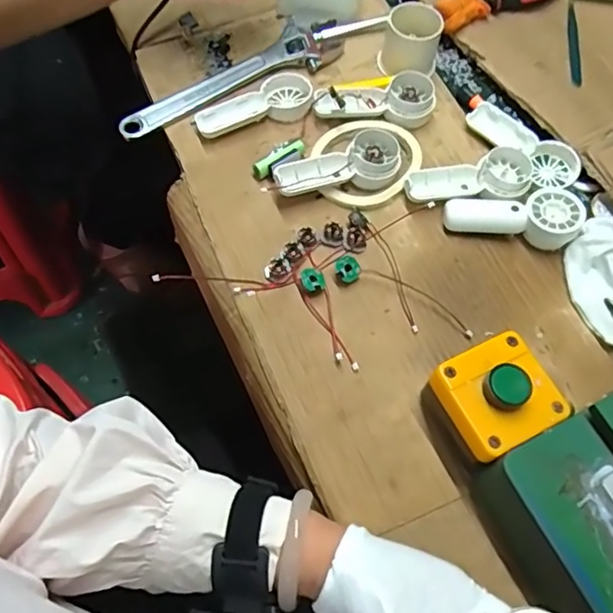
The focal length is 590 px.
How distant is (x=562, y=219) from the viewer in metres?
0.485

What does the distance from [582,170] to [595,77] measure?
130mm

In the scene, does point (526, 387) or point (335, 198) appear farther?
point (335, 198)

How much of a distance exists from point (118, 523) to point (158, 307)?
0.867m

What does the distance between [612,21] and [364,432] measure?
534mm

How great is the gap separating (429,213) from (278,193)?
131 mm

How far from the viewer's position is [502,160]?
524 mm

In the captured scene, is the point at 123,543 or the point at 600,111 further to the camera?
the point at 600,111

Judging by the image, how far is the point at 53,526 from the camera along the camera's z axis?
33.1 centimetres

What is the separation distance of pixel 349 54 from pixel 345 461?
15.85 inches

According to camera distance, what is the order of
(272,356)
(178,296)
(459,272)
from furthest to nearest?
1. (178,296)
2. (459,272)
3. (272,356)

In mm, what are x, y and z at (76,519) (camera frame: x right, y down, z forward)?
(-131, 121, 336)

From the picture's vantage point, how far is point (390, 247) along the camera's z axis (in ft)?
1.636

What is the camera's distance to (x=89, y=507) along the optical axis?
33.8 cm

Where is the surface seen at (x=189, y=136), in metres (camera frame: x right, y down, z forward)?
(-0.107, -0.156, 0.543)

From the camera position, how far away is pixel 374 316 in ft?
1.538

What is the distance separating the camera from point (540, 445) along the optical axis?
373 millimetres

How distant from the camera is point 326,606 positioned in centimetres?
33.6

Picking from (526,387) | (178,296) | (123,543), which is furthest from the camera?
(178,296)

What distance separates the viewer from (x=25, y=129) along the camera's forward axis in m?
0.780

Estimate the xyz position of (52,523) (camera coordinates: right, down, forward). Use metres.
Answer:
(-0.142, 0.122, 0.331)

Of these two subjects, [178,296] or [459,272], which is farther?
[178,296]

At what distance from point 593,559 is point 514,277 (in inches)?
8.89
